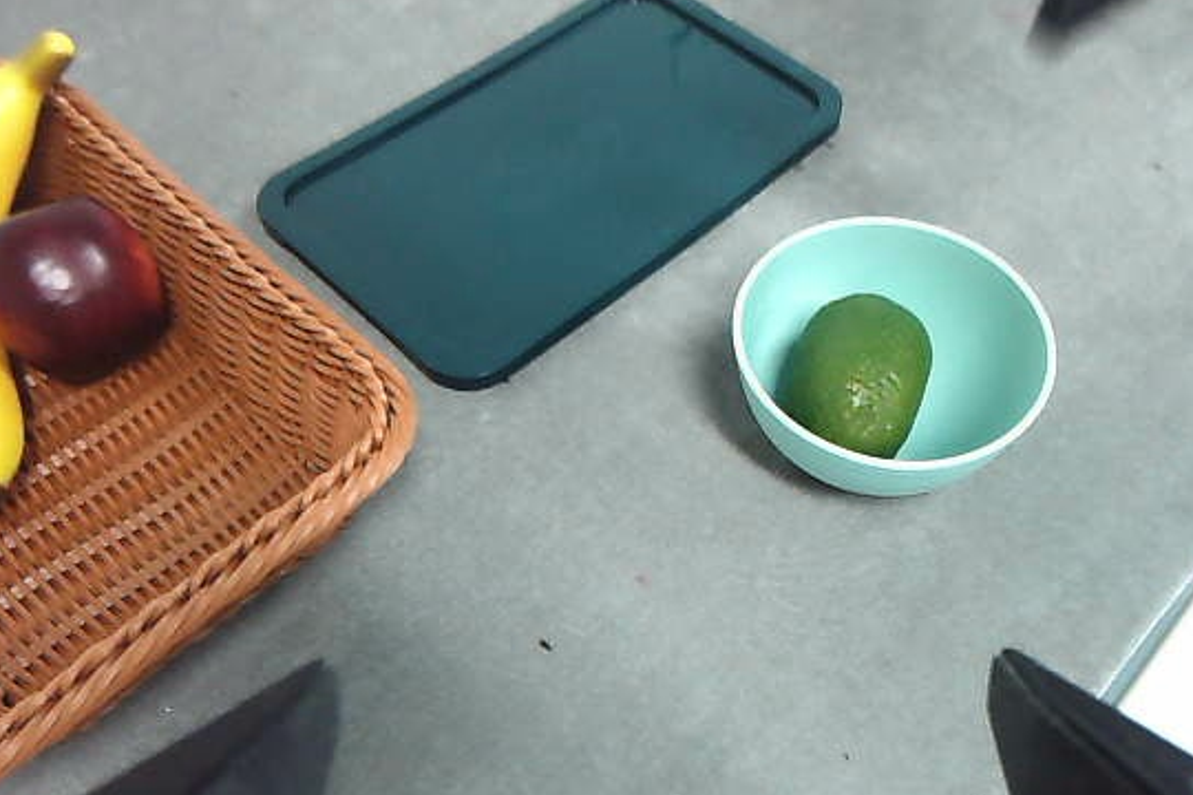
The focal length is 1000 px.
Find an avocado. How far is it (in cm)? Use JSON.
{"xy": [856, 374], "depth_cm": 37.7}
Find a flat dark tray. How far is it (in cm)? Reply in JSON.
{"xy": [551, 173], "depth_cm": 49.3}
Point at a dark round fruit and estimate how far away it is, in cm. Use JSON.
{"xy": [65, 285], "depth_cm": 36.8}
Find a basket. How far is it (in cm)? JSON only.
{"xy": [155, 486], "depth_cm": 38.5}
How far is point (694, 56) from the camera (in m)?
0.546
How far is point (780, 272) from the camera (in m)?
0.401
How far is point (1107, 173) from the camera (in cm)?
50.7
